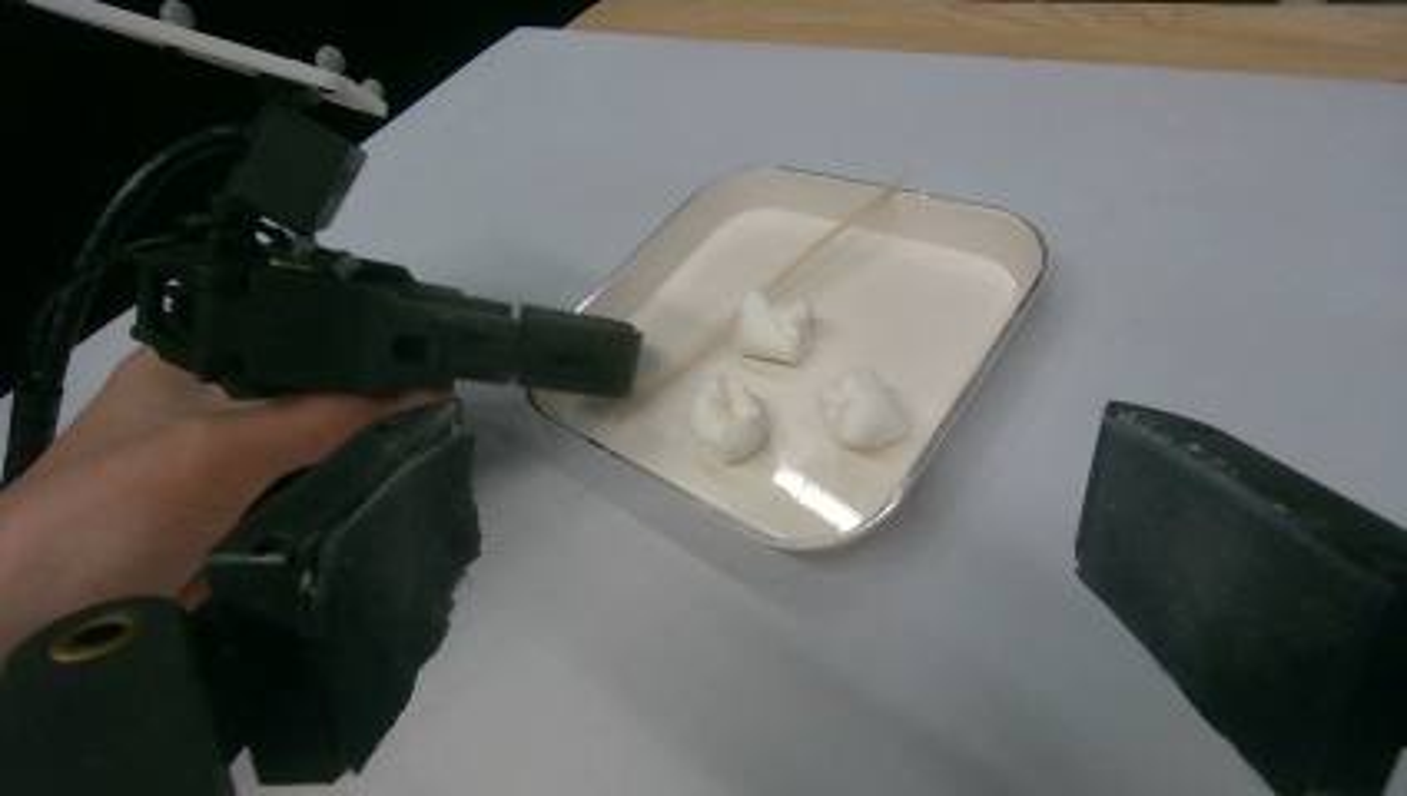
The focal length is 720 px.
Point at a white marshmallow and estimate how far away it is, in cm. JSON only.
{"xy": [725, 416], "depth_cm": 23.6}
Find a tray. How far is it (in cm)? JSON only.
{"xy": [917, 266], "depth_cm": 27.2}
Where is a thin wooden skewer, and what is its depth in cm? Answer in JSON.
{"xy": [711, 339], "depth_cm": 27.9}
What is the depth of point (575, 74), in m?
0.482
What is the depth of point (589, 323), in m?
0.238
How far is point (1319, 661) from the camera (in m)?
0.061
